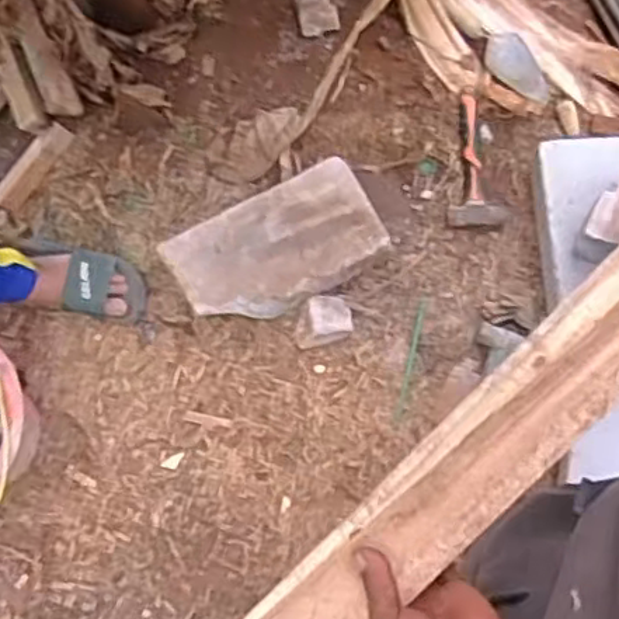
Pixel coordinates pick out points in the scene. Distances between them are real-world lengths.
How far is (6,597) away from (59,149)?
2.702ft

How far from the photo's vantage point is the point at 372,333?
4.911 feet

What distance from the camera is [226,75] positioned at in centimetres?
162.2

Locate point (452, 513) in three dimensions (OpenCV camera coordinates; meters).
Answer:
(0.107, 0.149, 0.605)

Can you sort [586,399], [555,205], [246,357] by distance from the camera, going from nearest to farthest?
[586,399] → [555,205] → [246,357]

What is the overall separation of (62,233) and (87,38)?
0.403 metres

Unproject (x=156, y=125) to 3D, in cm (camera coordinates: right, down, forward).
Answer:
(-28.1, -34.8, 158.4)

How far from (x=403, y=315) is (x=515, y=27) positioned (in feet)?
2.096

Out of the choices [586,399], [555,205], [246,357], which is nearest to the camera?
[586,399]

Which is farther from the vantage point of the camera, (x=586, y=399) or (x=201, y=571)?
(x=201, y=571)

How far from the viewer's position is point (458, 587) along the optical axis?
586mm

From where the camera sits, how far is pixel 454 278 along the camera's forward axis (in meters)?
1.510

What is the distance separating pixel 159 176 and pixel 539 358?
826 mm

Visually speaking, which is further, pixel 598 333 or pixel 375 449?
pixel 375 449

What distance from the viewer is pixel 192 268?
4.896 feet

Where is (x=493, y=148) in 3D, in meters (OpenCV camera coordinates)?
(0.358, -0.311, 1.550)

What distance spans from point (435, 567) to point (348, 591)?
65mm

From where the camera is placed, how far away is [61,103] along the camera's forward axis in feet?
5.245

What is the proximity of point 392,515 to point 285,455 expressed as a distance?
34.29 inches

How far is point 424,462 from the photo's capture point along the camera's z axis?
120.5cm

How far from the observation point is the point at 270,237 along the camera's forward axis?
4.836 ft

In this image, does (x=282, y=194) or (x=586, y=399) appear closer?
(x=586, y=399)

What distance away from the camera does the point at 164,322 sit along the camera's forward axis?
157.0cm
